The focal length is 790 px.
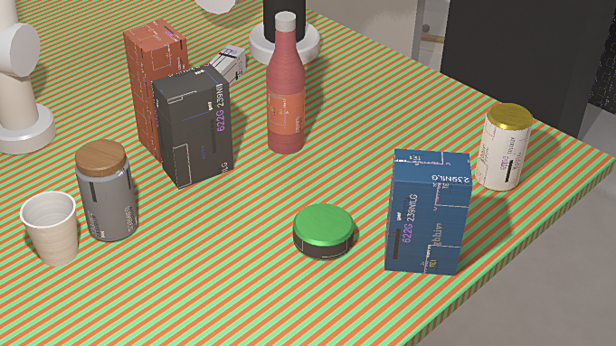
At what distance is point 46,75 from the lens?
4.702ft

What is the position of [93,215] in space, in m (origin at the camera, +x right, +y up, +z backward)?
(-0.293, -0.058, -1.074)

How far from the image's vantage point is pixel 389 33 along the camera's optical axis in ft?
8.026

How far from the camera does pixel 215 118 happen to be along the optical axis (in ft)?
3.794

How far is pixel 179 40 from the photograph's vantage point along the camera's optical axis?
1.140 meters

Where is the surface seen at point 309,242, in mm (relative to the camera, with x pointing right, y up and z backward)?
(2, -94, -1070)

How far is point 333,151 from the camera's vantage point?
127.5 centimetres

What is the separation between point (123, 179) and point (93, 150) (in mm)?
56

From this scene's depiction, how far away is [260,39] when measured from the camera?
58.01 inches

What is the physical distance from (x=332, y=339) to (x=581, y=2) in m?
1.356

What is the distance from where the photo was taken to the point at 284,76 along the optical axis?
3.854 ft

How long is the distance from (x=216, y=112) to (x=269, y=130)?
12.8 centimetres

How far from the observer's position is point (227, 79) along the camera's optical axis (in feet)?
4.569

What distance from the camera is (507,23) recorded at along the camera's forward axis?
7.162 feet

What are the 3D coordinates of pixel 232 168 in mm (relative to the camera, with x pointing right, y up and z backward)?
(-117, 7, -1233)

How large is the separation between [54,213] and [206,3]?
0.519 m
